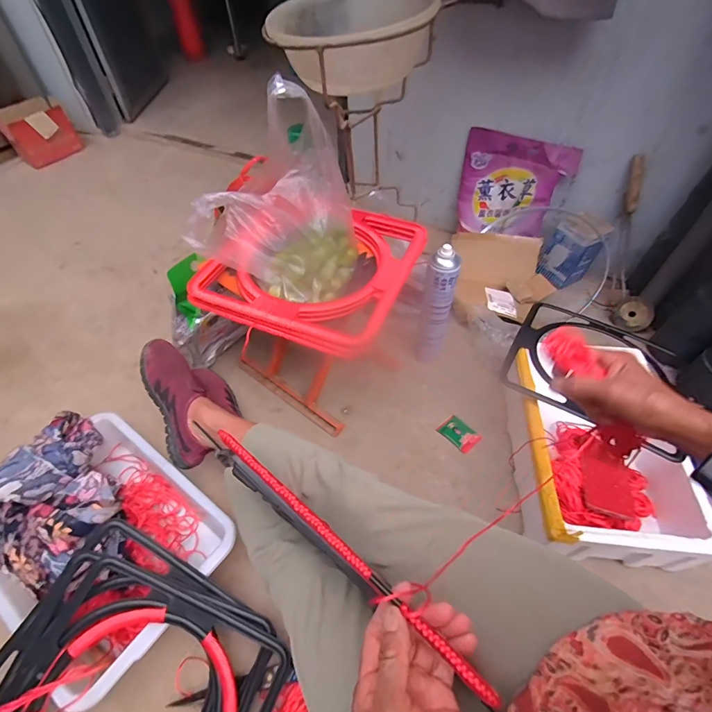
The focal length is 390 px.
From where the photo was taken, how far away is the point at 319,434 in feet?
2.855

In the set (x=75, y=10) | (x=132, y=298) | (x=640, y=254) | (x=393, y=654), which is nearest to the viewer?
(x=393, y=654)

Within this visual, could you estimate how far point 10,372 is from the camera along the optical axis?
39.47 inches

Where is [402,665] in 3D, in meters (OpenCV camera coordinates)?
(0.031, 0.206, 0.258)

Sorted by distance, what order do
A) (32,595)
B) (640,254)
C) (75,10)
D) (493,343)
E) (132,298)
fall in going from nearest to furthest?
(32,595) < (493,343) < (640,254) < (132,298) < (75,10)

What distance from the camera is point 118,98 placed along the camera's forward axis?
1826 mm

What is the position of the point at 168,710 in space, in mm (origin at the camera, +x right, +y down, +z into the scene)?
(-273, 518, 567)

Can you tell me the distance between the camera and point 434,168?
119.9 centimetres

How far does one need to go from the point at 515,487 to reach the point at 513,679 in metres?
0.460

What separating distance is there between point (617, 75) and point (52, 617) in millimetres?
1418

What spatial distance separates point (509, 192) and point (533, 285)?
27.4 centimetres

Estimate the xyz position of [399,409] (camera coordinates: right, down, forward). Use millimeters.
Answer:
(100, 123, 891)

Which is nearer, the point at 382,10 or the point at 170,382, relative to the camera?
the point at 170,382

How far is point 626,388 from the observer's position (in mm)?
394

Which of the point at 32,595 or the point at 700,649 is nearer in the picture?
the point at 700,649

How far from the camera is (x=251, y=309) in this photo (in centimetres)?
62.6

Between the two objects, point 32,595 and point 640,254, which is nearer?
point 32,595

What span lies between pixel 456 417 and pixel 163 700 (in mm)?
700

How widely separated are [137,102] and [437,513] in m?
2.395

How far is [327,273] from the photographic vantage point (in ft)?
2.228

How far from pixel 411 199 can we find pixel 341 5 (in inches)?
21.33

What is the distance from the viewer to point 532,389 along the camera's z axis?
2.446ft

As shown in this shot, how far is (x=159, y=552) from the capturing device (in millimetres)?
598
